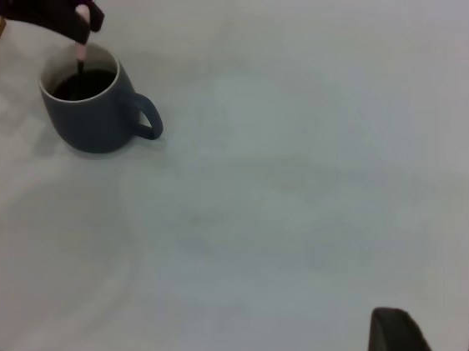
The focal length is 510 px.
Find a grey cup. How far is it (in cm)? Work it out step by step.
Location: (95, 125)
Edges: (56, 130), (130, 81)
Apparent span = √((130 - 56)² + (130 - 81)²) = 89 px
Actual span ≈ 10.1 cm
Depth = focal length × actual span / apparent span = 510 × 10.1 / 89 = 57.9 cm
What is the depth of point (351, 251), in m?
0.525
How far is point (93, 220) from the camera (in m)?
0.540
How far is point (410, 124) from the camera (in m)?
0.611
